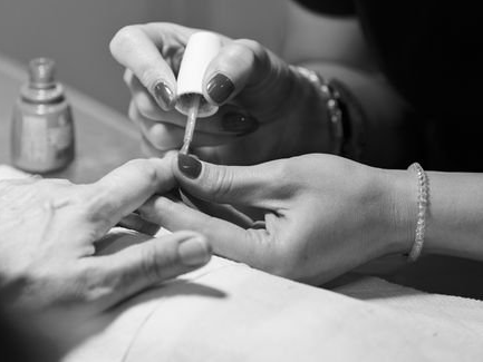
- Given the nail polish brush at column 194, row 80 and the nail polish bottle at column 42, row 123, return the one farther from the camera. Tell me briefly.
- The nail polish bottle, I'd say.
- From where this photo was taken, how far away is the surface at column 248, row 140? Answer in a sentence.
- I'd estimate 21.9 inches.
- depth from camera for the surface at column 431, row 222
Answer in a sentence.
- The depth is 18.8 inches.
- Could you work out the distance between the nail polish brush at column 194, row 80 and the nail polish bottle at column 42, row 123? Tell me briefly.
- Best guess: 4.7 inches.
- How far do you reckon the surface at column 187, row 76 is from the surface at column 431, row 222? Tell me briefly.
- Straight line: 5.0 inches.
